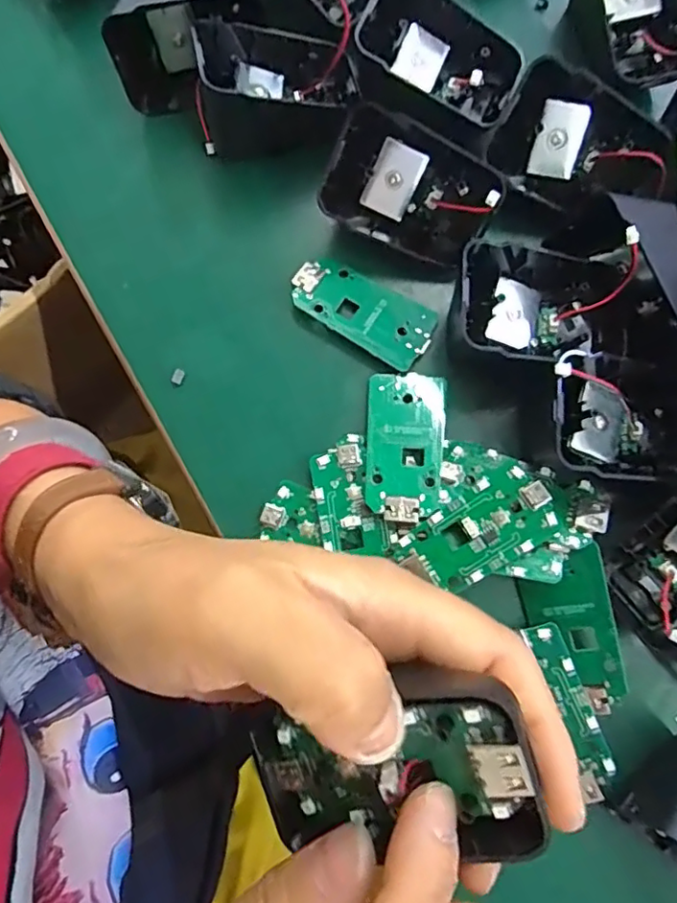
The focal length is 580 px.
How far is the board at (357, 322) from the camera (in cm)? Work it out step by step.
Edge pixels: (292, 276), (429, 346)
True size ≈ 6.6 cm
Size in the image = √((429 - 292)² + (346 - 276)²) = 154 px
Distance = focal length × true size / size in the image = 580 × 6.6 / 154 = 24.9 cm
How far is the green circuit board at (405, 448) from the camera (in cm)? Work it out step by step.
Edge pixels: (408, 373), (402, 524)
True size ≈ 6.1 cm
Size in the image = √((408 - 402)² + (524 - 373)²) = 151 px
Distance = focal length × true size / size in the image = 580 × 6.1 / 151 = 23.4 cm
